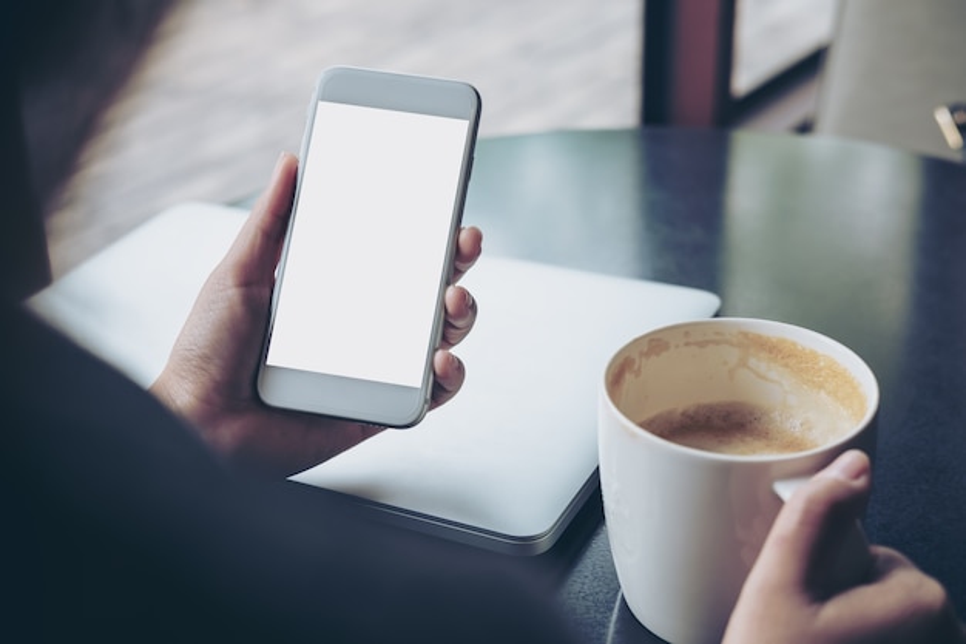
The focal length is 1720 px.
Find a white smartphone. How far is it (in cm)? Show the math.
Position in the image: (369, 247)
Edge pixels: (335, 414), (403, 74)
Apparent size = sqrt((403 - 335)^2 + (414 - 74)^2) = 347 px
True size ≈ 13.9 cm
Distance = focal length * true size / apparent size = 1720 * 13.9 / 347 = 68.9 cm
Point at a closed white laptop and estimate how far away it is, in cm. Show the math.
Position in the image: (465, 440)
Edge pixels: (48, 288), (594, 422)
Apparent size = sqrt((594 - 48)^2 + (422 - 288)^2) = 562 px
True size ≈ 23.5 cm
Distance = focal length * true size / apparent size = 1720 * 23.5 / 562 = 71.9 cm
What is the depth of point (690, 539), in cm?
55.7
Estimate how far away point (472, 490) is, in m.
0.643
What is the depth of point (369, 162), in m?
0.699
